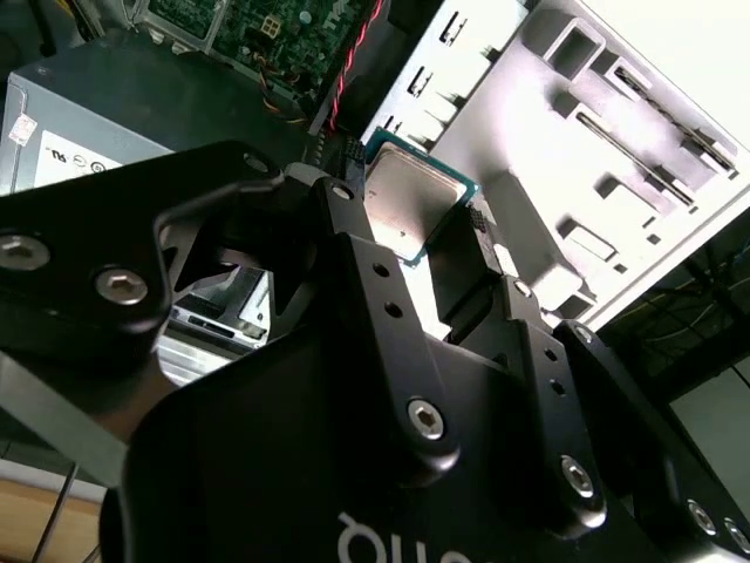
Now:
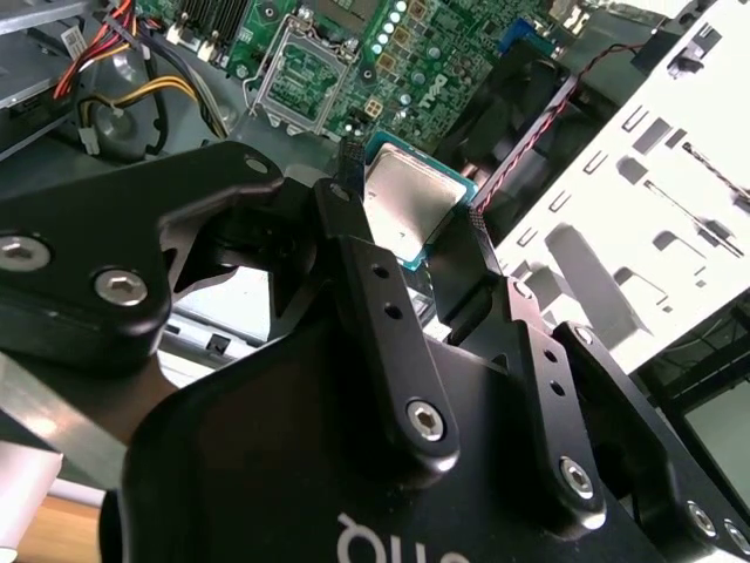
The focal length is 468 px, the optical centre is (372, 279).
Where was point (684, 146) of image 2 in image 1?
[617, 71]
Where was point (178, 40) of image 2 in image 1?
out of view
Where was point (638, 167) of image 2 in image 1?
[567, 96]
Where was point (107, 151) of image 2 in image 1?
out of view
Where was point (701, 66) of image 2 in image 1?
out of view
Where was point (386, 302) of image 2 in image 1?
on the gripper
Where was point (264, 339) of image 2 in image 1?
hidden
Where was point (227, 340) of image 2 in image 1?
hidden
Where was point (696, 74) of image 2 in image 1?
out of view
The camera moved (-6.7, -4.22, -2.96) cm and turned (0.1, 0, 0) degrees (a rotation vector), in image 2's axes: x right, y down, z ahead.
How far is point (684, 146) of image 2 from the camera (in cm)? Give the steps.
In image 1: (617, 71)
Lens distortion: small
With the camera's turn undone = (617, 71) rotated by (-0.1, 0, 0) degrees = (617, 72)
Parallax in y = 72 - 146 = -74 px
Pixels from centre = 72 - 279 = -207 px
Depth = (focal length * move down - pixels from centre * move ahead) / parallax = (468 * (-4.22) - (-207) * (-2.96)) / (-74) = (-1974.96 - 612.72) / (-74) = -2587.68 / (-74) = 35.0 cm
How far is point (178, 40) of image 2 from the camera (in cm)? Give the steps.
In image 1: out of view, so can't triangulate
Depth by eye ~ 29.7 cm
